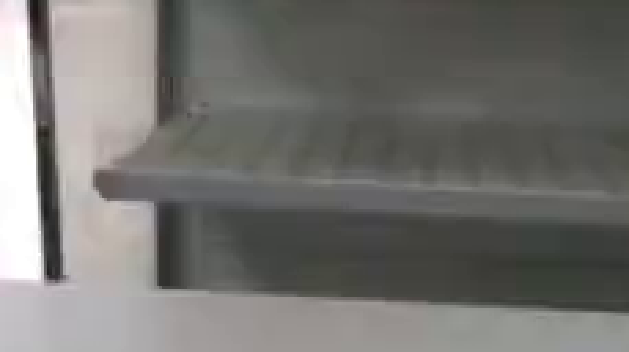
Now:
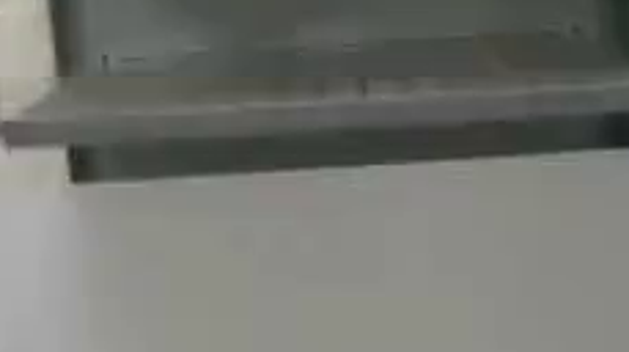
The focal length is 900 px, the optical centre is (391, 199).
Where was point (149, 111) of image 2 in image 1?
[250, 176]
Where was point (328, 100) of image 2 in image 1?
[437, 185]
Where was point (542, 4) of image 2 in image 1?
out of view
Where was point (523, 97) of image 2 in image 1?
out of view
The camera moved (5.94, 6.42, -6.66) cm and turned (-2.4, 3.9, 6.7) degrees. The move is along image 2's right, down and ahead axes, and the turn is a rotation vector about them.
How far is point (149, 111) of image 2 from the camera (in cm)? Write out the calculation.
Match in image 1: (250, 176)
Lens distortion: small
With the camera's turn undone = (250, 176) rotated by (2.4, -3.9, -6.7) degrees = (182, 158)
Parallax in y = 158 − 111 = 47 px
Pixels from centre = 158 − 199 = -41 px
Depth = (focal length × move down − pixels from centre × move ahead) ÷ parallax = (900 × 6.42 − (-41) × (-6.66)) ÷ 47 = (5778 − 273.06) ÷ 47 = 5504.94 ÷ 47 = 117.1 cm
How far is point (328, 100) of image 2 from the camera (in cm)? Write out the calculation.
Match in image 1: (437, 185)
Lens distortion: small
With the camera's turn undone = (437, 185) rotated by (2.4, -3.9, -6.7) degrees = (372, 146)
Parallax in y = 146 − 100 = 46 px
Pixels from centre = 146 − 199 = -53 px
Depth = (focal length × move down − pixels from centre × move ahead) ÷ parallax = (900 × 6.42 − (-53) × (-6.66)) ÷ 46 = (5778 − 352.98) ÷ 46 = 5425.02 ÷ 46 = 117.9 cm
